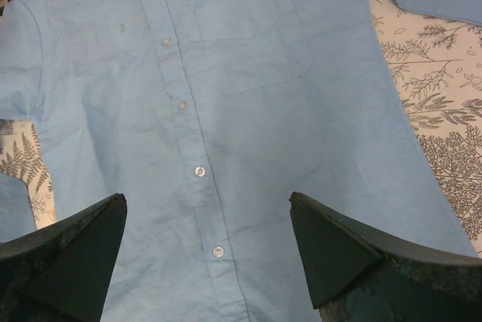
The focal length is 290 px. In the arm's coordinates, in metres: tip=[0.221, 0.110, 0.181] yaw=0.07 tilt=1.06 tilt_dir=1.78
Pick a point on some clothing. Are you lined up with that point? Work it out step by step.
Clothing: pixel (199, 109)
Spot straight below the gripper: (250, 206)
Offset right in the image ≈ -0.057 m
Offset up in the image ≈ 0.115 m
Image right, in the arm's axes = (cos(yaw), sin(yaw)) = (cos(0.07), sin(0.07)) = (0.998, 0.070)
Image up, in the arm's axes = (-sin(yaw), cos(yaw)) = (-0.070, 0.998)
Move = offset right × image right + offset up × image up = -0.057 × (0.998, 0.070) + 0.115 × (-0.070, 0.998) = (-0.065, 0.111) m
Goal = tip + move = (0.221, 0.110) + (-0.065, 0.111) = (0.156, 0.221) m
Distance to move = √((-0.065)² + 0.111²) = 0.129 m
Lined up (within 0.02 m)? 0.129 ≥ 0.02, so no
